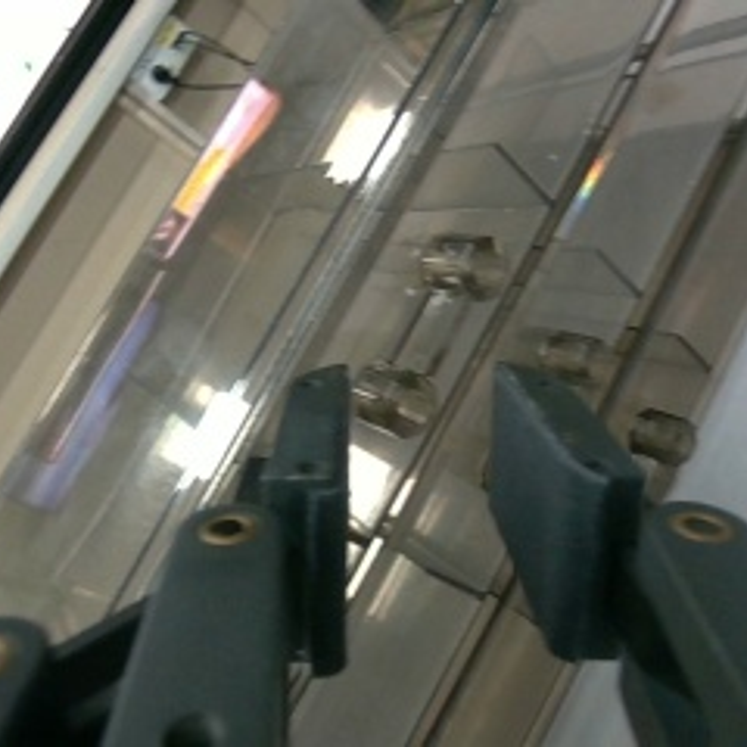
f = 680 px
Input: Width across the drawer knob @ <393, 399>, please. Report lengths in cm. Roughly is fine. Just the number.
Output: 1
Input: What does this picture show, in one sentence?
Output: An open two-fingered robot gripper is held over clear plastic panels with clear knobs on them, with bright lights reflecting off the surfaces.
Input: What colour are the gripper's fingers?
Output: The gripper's fingers are dark grey.
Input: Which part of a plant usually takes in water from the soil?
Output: The roots usually take in water from the soil.
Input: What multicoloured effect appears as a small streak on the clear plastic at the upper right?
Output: A rainbow pattern
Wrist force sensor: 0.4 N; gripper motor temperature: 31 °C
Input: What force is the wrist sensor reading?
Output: 0.4 N
